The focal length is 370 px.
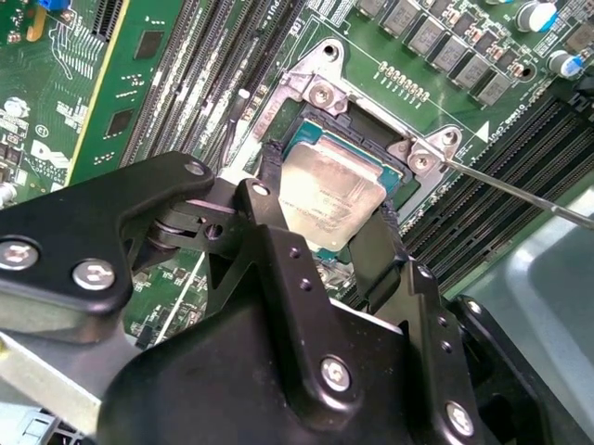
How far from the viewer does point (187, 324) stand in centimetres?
20.8

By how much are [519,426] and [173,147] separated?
0.141m

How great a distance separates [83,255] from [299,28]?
0.329 feet

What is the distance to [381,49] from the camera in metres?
0.126

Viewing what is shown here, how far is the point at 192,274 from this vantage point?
0.188 m

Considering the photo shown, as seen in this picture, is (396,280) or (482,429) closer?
(482,429)

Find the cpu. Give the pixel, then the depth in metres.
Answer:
[329,191], 0.144 metres

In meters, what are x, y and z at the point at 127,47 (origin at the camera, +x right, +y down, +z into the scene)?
(-0.048, -0.050, 0.105)

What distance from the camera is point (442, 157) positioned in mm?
141

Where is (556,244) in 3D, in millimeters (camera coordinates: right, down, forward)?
(112, 10, 156)

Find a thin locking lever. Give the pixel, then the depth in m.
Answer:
(520, 191), 0.106 m

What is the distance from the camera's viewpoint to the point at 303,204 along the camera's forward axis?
0.482 feet

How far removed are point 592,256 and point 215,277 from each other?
0.142 m

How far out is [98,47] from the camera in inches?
5.15

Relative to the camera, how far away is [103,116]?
0.382ft

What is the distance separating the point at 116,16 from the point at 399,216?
12.8 centimetres

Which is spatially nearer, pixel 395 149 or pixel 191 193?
pixel 191 193

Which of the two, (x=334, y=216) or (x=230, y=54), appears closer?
(x=230, y=54)

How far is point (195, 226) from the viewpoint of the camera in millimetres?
102
